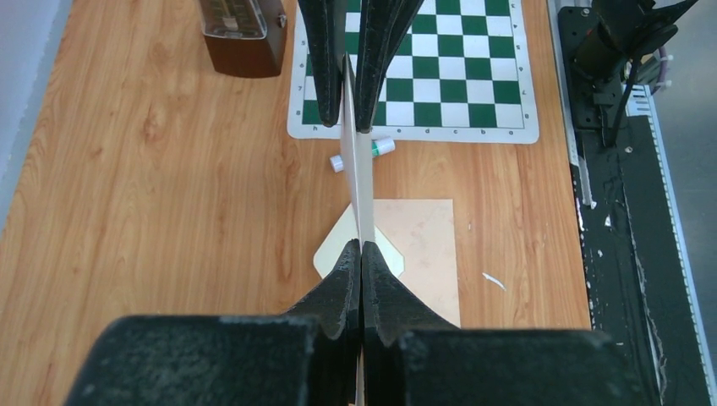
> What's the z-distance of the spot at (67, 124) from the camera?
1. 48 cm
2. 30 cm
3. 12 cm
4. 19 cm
1.
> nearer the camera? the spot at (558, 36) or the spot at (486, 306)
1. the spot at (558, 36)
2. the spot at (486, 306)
2.
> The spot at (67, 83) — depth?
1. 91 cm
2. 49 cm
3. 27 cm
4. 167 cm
2.
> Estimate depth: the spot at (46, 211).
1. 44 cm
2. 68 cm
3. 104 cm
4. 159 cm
1.
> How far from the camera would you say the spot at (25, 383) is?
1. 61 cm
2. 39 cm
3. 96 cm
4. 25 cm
2.
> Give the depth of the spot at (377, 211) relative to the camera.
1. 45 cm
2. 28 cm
1.
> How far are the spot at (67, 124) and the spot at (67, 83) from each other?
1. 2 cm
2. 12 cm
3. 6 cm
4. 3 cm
3.
